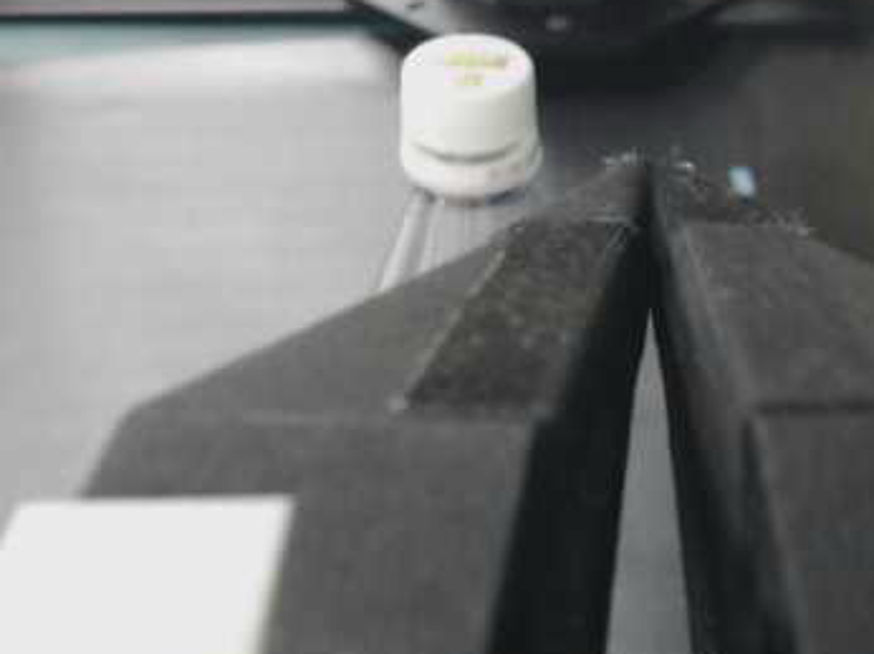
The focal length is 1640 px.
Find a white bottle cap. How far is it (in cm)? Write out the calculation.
Pixel: (471, 127)
Endpoints: (471, 36), (471, 198)
Apparent size = 198 - 36 = 162 px
True size ≈ 3.8 cm
Distance from the camera = focal length * true size / apparent size = 1640 * 3.8 / 162 = 38.5 cm
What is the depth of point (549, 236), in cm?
12.6
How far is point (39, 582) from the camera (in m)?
0.072
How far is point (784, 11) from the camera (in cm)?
83.7
